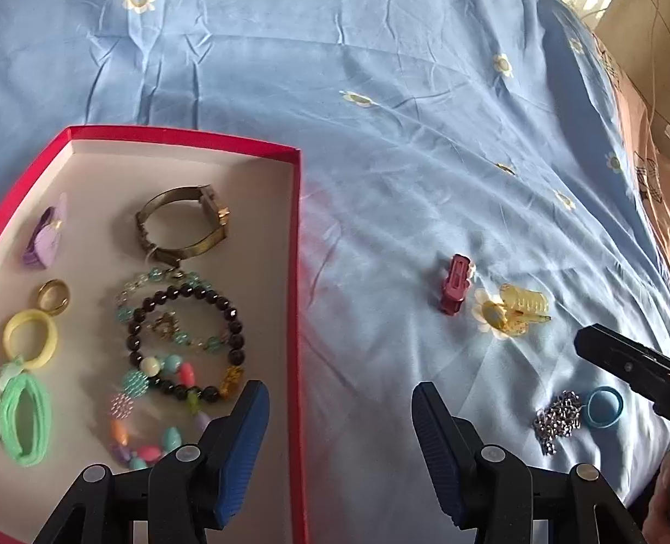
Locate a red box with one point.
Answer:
(289, 272)

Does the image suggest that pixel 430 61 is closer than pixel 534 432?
No

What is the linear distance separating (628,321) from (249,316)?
0.411m

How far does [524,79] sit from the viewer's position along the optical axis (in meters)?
0.504

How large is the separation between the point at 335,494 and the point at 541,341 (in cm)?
19.5

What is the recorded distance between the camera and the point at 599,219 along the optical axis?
19.04 inches

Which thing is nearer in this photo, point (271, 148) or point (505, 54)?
point (271, 148)

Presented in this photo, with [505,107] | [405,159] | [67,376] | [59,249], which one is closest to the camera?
[67,376]

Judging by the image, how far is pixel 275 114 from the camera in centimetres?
30.4

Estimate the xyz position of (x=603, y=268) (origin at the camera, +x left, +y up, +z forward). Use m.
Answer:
(-0.345, 0.014, 0.332)

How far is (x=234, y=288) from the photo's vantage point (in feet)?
0.616

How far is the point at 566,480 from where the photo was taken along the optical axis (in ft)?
0.193

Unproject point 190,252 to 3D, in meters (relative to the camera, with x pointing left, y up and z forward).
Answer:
(0.086, 0.013, 0.189)

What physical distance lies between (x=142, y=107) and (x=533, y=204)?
0.463 meters

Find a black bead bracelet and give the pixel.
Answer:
[186, 343]

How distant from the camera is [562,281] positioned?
286mm

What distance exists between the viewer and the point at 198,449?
0.073m

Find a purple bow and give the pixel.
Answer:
(41,239)

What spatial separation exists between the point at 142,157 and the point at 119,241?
3.63 inches

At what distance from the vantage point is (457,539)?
122 millimetres

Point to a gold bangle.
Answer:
[186,223]
